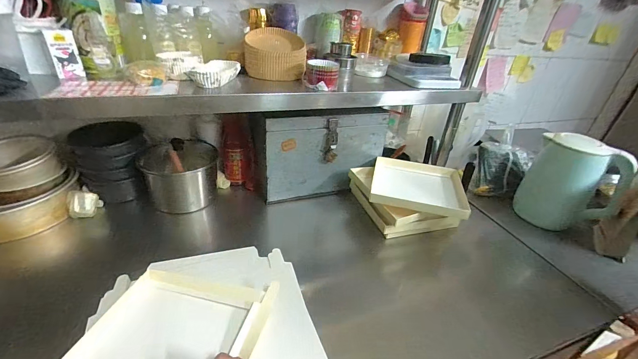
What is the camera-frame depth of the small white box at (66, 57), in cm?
60.3
